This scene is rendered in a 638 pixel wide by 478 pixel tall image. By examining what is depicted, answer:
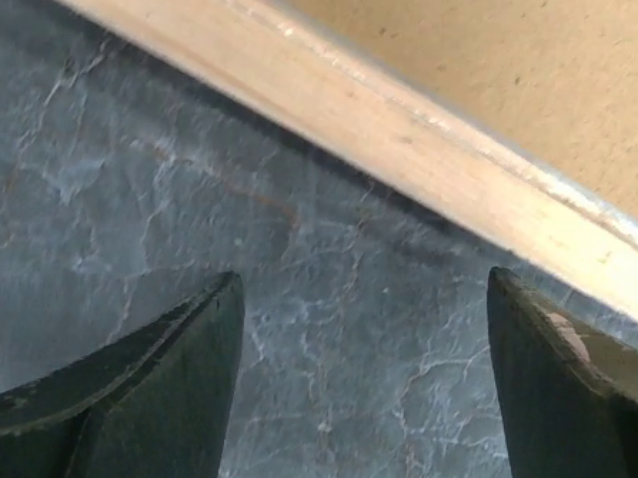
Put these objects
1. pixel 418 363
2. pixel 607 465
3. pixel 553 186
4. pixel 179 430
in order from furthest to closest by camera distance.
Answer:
pixel 418 363
pixel 553 186
pixel 179 430
pixel 607 465

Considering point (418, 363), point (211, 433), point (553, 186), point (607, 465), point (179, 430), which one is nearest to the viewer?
point (607, 465)

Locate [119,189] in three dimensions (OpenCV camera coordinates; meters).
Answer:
(-0.045, -0.012, 0.145)

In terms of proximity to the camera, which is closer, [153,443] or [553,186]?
[153,443]

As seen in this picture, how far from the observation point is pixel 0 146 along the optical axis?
5.53 inches

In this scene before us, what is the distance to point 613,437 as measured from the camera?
0.231 ft

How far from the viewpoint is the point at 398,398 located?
17.0cm

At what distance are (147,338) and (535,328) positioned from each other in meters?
0.064

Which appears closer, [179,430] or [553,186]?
[179,430]

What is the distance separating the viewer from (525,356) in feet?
0.355

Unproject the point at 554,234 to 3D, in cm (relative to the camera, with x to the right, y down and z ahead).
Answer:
(5.8, -0.1, 14.7)

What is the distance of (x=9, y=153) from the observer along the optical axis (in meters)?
0.141

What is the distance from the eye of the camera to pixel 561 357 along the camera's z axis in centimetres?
9.0

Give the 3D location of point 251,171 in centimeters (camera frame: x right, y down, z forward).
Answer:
(-1.5, -1.6, 14.5)

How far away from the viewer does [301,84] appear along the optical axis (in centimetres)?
13.4

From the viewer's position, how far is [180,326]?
0.358 ft

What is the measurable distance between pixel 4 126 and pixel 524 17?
0.116 m

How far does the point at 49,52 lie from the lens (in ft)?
0.440

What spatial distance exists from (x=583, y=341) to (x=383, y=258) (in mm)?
66

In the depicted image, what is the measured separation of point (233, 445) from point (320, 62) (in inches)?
4.10

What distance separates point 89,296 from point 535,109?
0.376 ft

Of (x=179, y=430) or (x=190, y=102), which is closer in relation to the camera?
(x=179, y=430)

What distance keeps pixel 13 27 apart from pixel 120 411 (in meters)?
0.093
